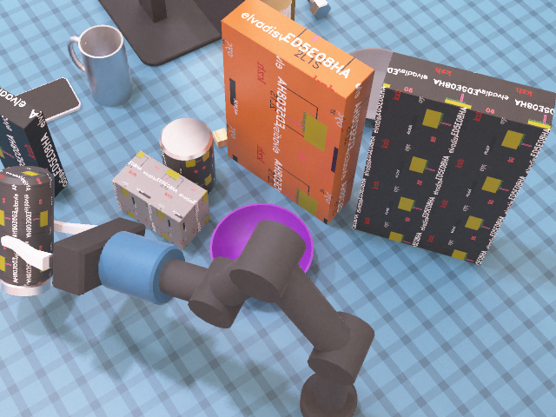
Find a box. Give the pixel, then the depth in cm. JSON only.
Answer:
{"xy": [293, 107], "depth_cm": 99.3}

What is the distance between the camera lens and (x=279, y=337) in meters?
1.057

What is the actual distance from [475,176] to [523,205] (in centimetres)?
25.2

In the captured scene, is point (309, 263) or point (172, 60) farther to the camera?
point (172, 60)

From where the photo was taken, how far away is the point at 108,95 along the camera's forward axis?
122.9 centimetres

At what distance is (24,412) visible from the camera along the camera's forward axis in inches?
39.20

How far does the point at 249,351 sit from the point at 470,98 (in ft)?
1.422

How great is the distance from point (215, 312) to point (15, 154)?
43.8 centimetres

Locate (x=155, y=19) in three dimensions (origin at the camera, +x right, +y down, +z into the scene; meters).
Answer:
(-0.207, -0.318, 1.332)

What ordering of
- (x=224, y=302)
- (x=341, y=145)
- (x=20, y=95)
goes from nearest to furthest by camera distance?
(x=224, y=302)
(x=341, y=145)
(x=20, y=95)

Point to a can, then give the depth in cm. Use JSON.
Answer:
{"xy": [189, 150], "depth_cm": 107.8}

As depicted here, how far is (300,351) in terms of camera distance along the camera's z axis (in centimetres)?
104.7

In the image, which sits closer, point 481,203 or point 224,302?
point 224,302

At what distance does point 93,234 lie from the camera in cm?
92.6

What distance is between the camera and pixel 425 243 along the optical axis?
3.673 feet

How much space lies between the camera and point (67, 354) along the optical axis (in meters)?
1.037

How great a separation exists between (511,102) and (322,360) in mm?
351

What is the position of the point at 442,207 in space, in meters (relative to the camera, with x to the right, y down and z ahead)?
(0.215, -0.002, 1.033)

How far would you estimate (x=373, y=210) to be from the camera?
1.091 m
